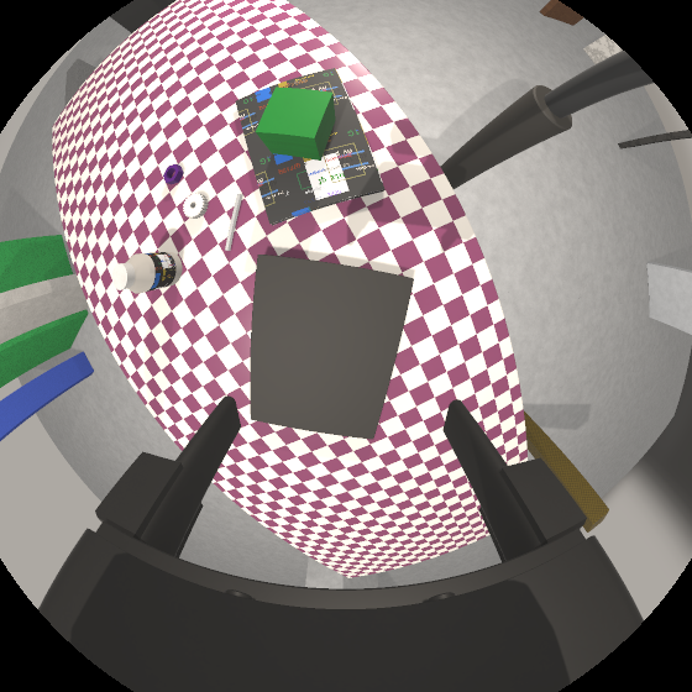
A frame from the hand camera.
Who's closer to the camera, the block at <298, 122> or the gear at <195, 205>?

the block

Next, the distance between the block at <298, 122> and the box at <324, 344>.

approx. 0.244m

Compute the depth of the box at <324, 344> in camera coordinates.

approx. 0.294m

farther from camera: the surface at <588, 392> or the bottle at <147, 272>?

the surface at <588, 392>

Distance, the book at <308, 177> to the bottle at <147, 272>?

approx. 0.216m

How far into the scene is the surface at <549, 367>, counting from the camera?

approx. 1.150m

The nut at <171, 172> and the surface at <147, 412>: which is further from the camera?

the surface at <147, 412>

